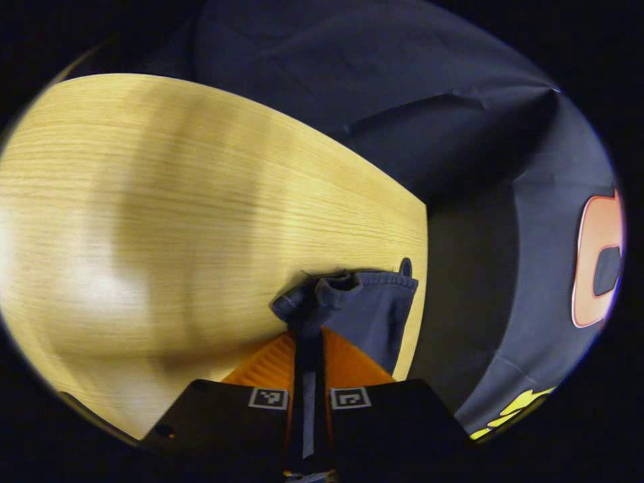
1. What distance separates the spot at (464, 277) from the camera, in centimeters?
41.4 cm
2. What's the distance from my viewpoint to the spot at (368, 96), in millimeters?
433 mm
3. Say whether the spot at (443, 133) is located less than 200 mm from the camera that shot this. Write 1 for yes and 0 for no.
0
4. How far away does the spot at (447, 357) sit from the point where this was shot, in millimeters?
387 mm
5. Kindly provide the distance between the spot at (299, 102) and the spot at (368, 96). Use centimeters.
20.1 cm
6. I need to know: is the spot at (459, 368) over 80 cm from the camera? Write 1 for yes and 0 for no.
0
